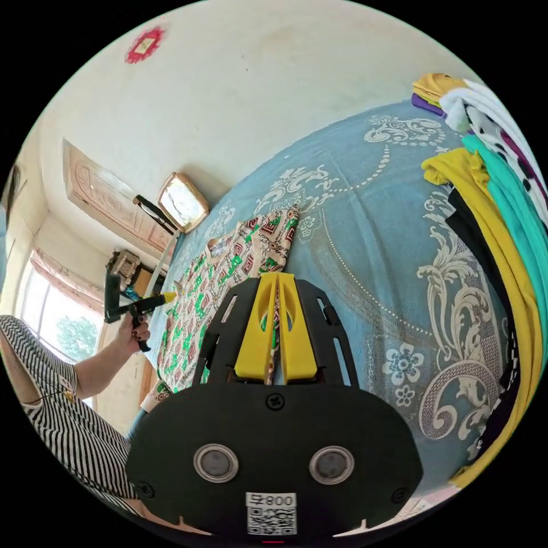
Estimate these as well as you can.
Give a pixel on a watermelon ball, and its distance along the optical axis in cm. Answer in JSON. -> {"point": null, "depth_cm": null}
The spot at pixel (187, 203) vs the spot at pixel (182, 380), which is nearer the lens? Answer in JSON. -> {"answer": "spot at pixel (182, 380)"}
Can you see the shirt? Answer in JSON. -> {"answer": true}
